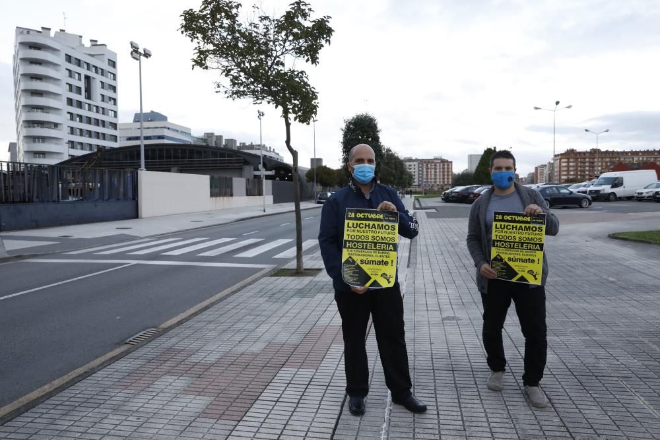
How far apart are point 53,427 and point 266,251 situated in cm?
992

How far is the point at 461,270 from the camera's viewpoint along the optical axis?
9172 mm

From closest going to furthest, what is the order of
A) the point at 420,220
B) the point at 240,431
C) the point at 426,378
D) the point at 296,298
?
the point at 240,431 → the point at 426,378 → the point at 296,298 → the point at 420,220

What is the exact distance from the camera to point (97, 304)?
7105 millimetres

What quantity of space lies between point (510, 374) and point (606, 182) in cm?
3985

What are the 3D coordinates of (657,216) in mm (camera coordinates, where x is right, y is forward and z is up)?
(13941, 20312, 140)

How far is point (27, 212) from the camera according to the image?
735 inches

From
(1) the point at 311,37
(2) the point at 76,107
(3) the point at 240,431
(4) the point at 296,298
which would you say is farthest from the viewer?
(2) the point at 76,107

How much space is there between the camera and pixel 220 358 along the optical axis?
15.0 ft

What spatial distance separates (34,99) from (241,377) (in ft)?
264

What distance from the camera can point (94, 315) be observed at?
648 centimetres

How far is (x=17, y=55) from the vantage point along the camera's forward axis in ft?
231

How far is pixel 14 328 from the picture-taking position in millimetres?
5867

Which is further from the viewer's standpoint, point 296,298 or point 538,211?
point 296,298

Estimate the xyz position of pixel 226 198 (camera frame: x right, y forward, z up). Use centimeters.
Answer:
(-830, 3838, 175)

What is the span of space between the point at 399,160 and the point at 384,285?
67.5 metres

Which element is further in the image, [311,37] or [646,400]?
[311,37]

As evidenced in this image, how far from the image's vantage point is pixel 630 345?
4617 millimetres

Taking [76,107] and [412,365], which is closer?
[412,365]

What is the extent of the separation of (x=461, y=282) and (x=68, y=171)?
18.9 m

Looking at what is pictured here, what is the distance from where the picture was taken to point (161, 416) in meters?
3.39

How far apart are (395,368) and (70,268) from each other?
932 cm

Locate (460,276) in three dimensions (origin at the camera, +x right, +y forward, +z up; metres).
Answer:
(2.35, 8.61, -1.01)
